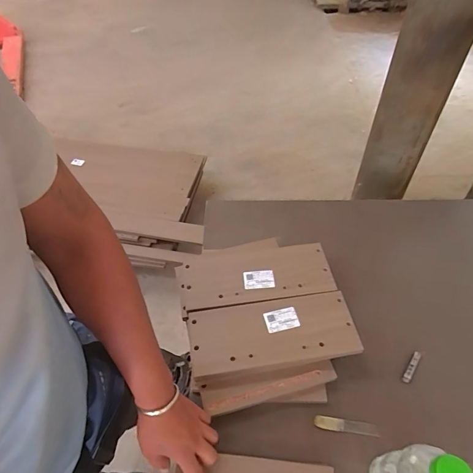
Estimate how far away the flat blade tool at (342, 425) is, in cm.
58.6
